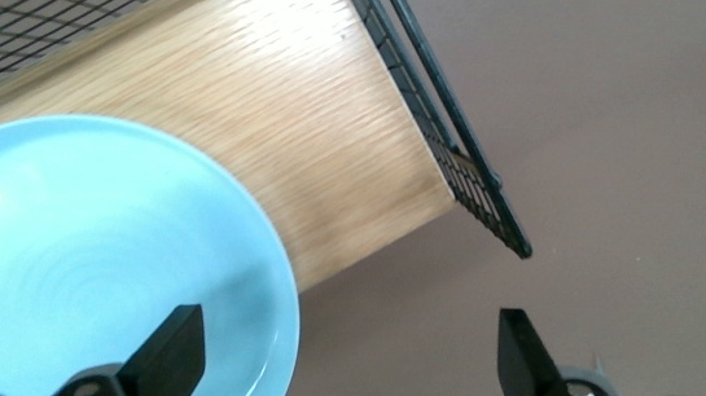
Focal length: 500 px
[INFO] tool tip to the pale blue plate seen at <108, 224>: 13.6 centimeters
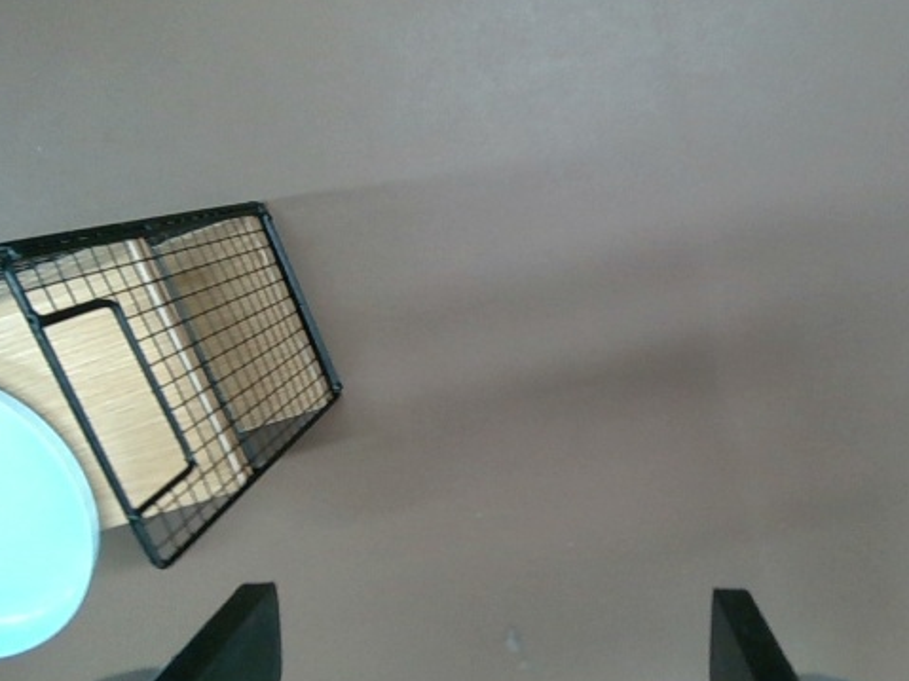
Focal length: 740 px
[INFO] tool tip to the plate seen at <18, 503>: 39.9 centimeters
